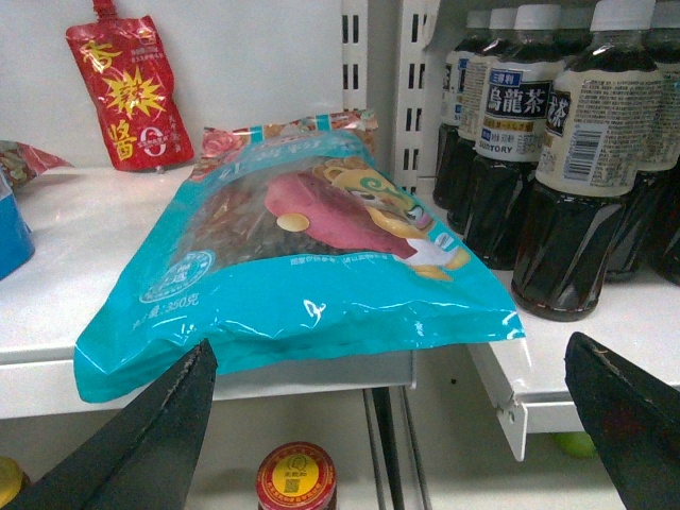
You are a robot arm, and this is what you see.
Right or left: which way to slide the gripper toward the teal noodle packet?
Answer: left
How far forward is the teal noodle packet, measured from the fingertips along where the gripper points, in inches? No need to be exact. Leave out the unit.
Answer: 5
